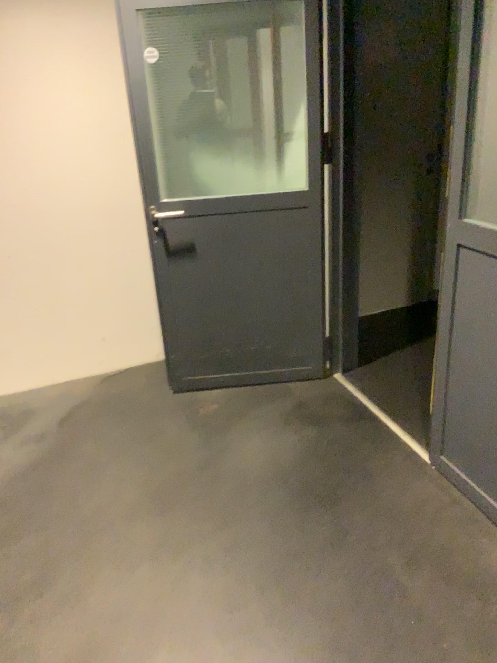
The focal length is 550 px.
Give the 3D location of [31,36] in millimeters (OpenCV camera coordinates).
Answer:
(-1040, -1384, 2658)

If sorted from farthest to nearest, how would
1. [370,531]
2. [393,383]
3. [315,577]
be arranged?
[393,383]
[370,531]
[315,577]

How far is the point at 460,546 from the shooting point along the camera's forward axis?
1913 mm

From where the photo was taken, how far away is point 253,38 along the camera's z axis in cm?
241

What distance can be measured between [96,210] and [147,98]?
77 cm

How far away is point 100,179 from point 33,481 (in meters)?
1.58

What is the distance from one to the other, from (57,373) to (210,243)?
1.27 metres

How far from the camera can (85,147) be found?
2.90 meters

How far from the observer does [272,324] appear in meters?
2.92

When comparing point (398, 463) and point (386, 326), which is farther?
point (386, 326)

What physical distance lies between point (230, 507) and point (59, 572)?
656 millimetres

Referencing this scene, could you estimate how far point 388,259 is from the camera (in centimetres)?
383

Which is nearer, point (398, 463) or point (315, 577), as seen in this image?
point (315, 577)

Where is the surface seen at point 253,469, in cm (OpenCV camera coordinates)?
(3, 63, 240)

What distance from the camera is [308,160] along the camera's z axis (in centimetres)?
261

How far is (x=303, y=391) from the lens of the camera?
3.00 meters

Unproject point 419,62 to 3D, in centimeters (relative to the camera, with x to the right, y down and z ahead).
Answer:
(105, -160, 338)

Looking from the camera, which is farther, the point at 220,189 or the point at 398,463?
the point at 220,189

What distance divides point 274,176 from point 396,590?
1.82 meters

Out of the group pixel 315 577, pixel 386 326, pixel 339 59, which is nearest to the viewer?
pixel 315 577

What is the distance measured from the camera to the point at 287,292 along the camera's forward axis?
2857mm

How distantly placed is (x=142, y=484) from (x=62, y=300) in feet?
4.18

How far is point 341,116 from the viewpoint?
2633mm
